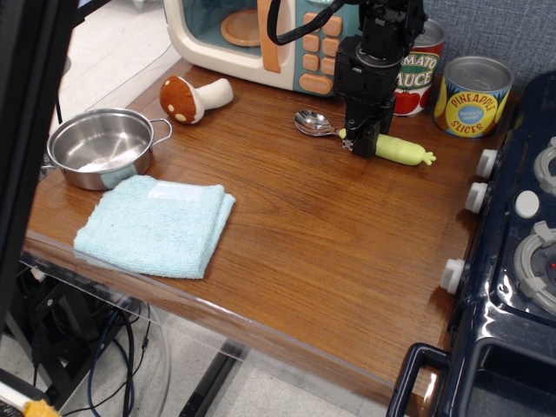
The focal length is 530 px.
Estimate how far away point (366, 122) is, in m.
0.472
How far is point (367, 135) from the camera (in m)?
0.481
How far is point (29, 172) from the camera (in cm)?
16.6
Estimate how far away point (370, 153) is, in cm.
50.3
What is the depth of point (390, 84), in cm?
47.3
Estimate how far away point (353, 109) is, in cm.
46.7
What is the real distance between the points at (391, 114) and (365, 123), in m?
0.049
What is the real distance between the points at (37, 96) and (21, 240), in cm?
4.8
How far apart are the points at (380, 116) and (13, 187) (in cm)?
40.3
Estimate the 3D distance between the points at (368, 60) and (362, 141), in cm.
8.8
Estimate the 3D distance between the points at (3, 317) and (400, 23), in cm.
35.1
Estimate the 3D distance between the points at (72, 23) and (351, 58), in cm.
32.3
